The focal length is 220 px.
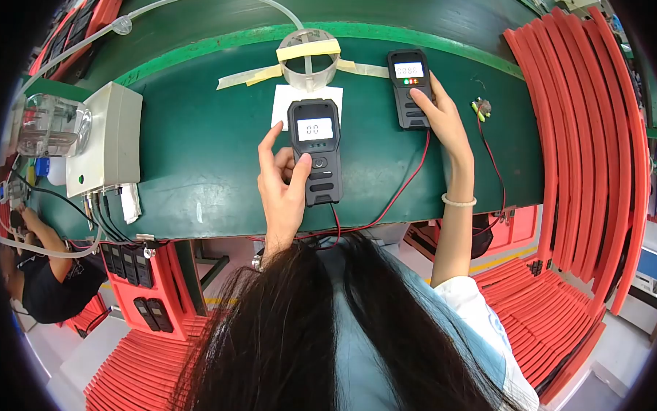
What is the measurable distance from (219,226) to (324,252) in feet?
0.721

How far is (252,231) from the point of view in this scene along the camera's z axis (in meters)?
0.314

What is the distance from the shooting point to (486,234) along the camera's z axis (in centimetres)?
58.3

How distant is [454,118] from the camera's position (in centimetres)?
25.5

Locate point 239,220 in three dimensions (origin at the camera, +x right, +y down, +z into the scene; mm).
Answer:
(-132, 22, 313)

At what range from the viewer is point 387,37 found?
28.7cm

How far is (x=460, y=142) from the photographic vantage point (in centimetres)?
25.8

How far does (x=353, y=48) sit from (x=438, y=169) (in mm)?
243

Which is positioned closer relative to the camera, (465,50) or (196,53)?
(196,53)

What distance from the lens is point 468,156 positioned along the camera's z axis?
0.862 feet

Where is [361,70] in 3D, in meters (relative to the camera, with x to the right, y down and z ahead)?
(0.049, -0.210, 0.300)

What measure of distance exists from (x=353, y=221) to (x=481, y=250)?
21.15 inches

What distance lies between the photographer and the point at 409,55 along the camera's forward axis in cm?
26.9

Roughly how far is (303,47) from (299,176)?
17.2 cm

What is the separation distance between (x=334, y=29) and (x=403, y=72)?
13.5 centimetres

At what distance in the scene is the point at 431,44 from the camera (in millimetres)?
294

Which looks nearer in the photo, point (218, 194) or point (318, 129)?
point (318, 129)

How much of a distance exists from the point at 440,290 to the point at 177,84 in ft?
1.835

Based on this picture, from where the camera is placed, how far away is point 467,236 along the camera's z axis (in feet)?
0.971

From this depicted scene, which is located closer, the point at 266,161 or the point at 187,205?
the point at 266,161

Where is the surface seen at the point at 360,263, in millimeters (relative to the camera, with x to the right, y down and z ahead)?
(62, 114, 426)
